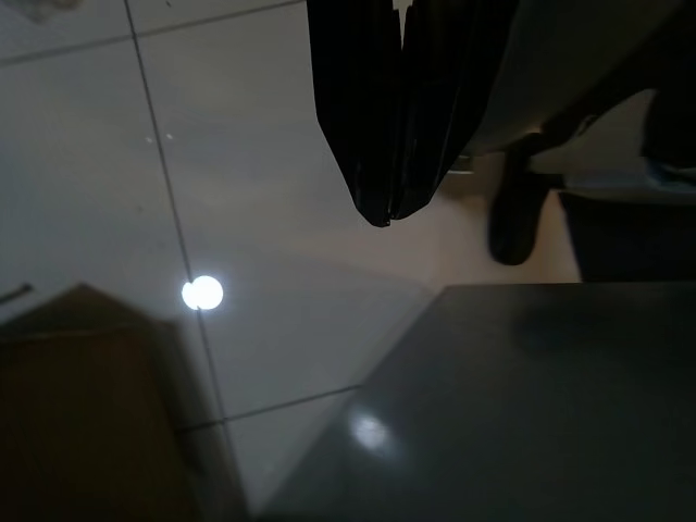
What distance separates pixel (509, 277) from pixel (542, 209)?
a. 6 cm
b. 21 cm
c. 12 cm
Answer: c. 12 cm
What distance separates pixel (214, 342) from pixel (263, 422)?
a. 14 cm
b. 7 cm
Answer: a. 14 cm
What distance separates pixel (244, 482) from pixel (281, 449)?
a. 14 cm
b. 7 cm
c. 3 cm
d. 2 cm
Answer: b. 7 cm
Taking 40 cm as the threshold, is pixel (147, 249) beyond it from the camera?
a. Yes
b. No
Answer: a. Yes
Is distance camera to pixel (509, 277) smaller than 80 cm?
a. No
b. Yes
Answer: b. Yes
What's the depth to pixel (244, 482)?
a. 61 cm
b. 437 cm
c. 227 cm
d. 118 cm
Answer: a. 61 cm
